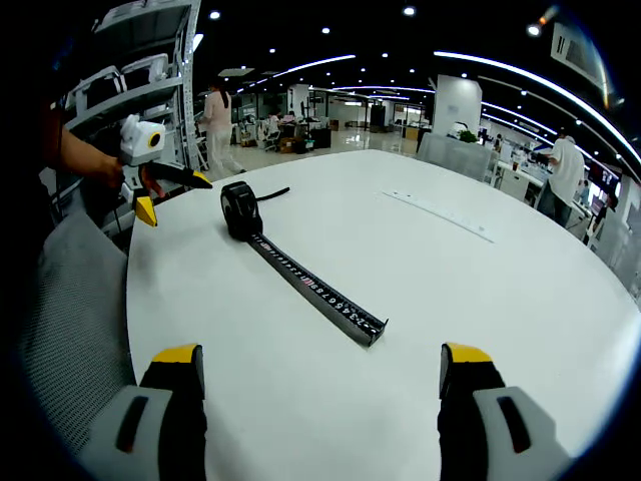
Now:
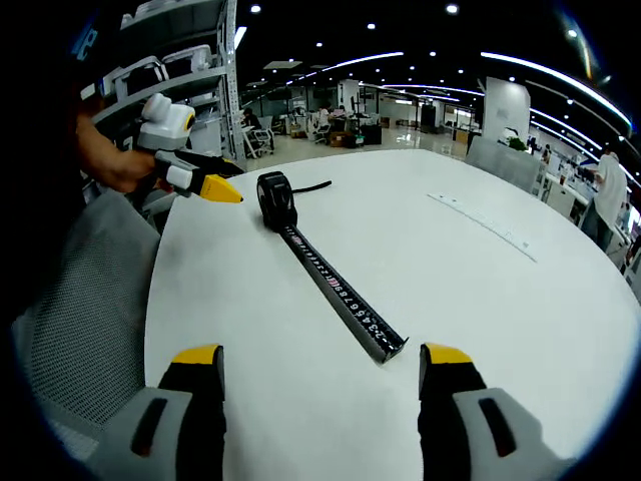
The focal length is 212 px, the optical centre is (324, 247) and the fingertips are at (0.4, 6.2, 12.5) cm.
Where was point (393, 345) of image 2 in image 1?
[375, 328]
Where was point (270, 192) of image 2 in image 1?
[236, 202]
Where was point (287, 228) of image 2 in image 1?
[254, 236]
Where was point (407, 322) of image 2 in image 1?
[381, 309]
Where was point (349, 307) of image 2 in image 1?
[327, 301]
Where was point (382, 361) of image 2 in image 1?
[367, 344]
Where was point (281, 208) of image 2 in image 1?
[247, 217]
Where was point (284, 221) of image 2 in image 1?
[251, 230]
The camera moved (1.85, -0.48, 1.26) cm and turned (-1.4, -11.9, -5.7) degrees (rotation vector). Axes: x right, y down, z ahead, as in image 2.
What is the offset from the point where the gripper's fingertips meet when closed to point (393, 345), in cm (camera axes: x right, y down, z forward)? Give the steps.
Match in image 1: (375, 328)
Lens distortion: too large to triangulate
Depth: about 16.2 cm
Right of the camera: about 5.9 cm
Down from the camera: about 8.4 cm
Offset = (right, down, depth) - fingertips = (5.9, 8.4, 16.2) - (0.4, 6.2, 12.5) = (5.5, 2.2, 3.7) cm
Between the fingers? no
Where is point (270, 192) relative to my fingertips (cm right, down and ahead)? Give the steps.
Match in image 1: (236, 202)
Lens distortion: too large to triangulate
Depth: about 30.9 cm
Right of the camera: about -8.2 cm
Down from the camera: about -8.4 cm
Offset = (right, down, depth) - fingertips = (-8.2, -8.4, 30.9) - (0.4, 6.2, 12.5) = (-8.6, -14.6, 18.4) cm
Between the fingers? no
